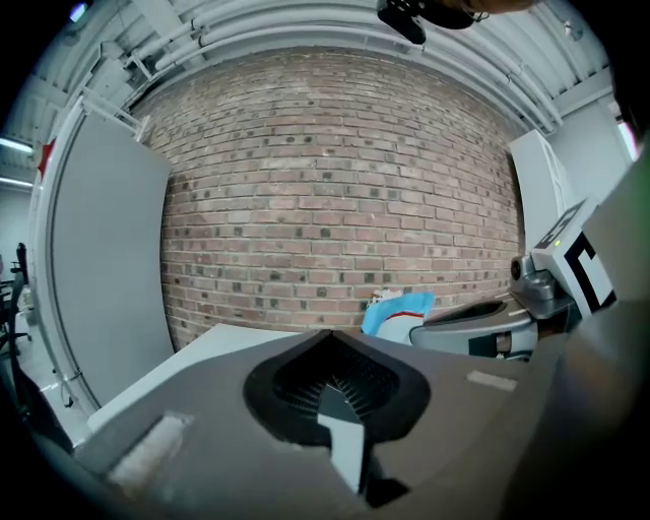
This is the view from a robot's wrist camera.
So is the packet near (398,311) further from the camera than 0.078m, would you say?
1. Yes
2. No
1
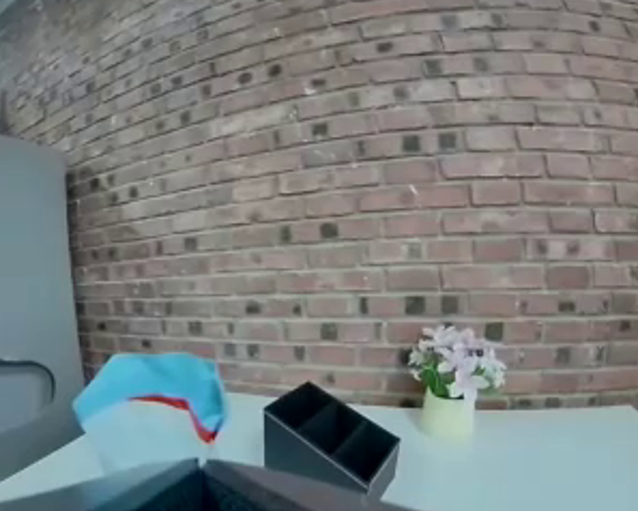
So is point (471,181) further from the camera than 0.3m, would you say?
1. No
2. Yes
2
